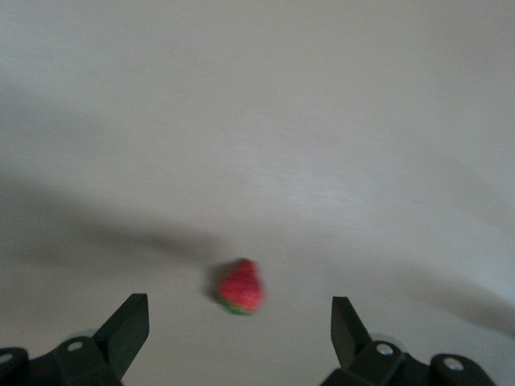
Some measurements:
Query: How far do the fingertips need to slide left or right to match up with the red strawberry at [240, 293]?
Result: It comes to 0.4 centimeters left.
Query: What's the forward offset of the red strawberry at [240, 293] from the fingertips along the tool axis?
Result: 5.5 centimeters.
